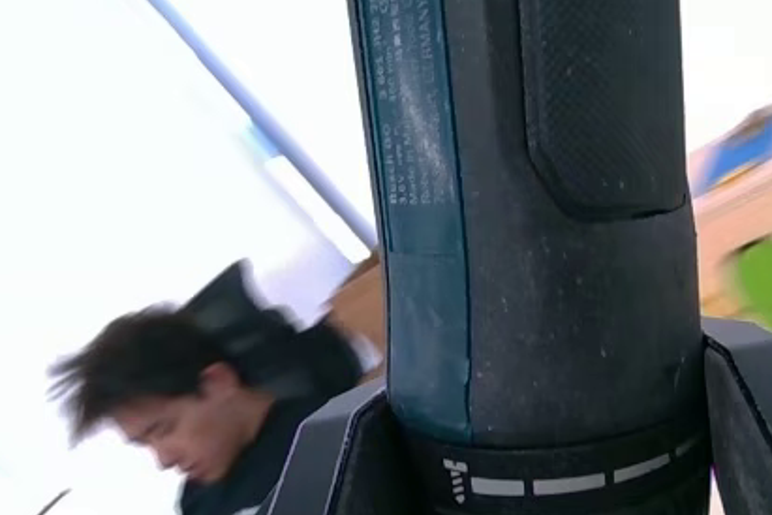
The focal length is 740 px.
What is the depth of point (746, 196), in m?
0.387
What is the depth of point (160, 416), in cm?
102.4
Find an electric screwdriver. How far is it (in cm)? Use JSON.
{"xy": [517, 31], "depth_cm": 6.7}
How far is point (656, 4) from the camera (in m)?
0.071
